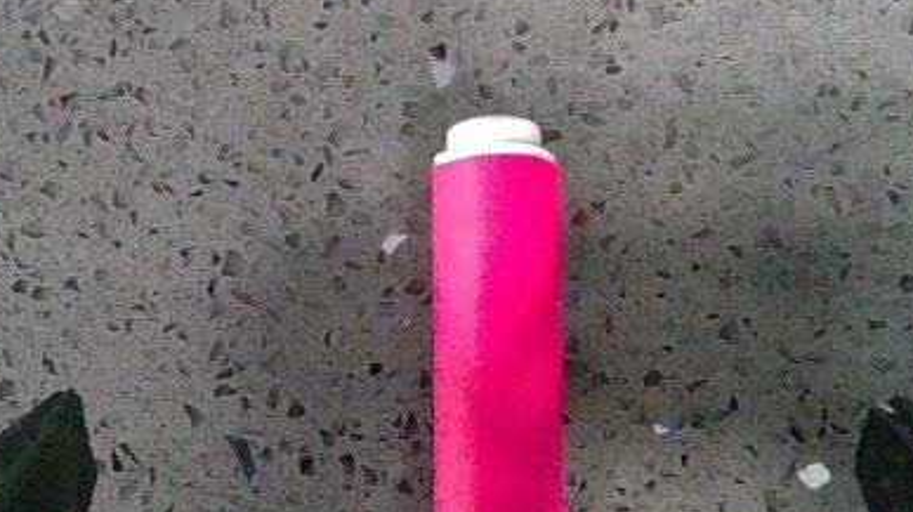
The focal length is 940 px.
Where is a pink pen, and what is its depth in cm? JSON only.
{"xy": [498, 234], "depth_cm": 10.8}
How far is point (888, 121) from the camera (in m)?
0.118
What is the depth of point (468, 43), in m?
0.125
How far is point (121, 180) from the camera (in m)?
0.126
